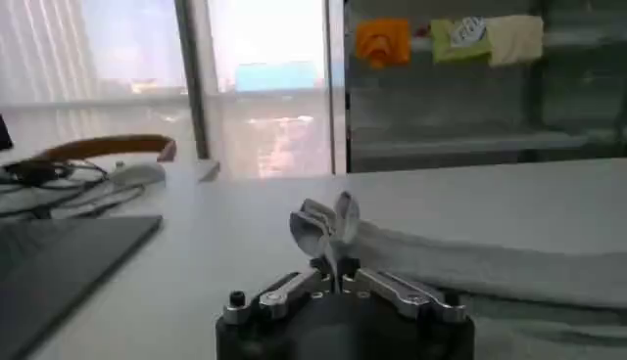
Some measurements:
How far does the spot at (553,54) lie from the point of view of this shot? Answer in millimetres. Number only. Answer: 1367
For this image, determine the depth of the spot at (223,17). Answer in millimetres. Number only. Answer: 1595
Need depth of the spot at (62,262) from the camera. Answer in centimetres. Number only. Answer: 32.6
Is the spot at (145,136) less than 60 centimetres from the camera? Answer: nope
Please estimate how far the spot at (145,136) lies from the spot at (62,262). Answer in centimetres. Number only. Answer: 140.0
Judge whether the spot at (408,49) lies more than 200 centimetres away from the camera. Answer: nope
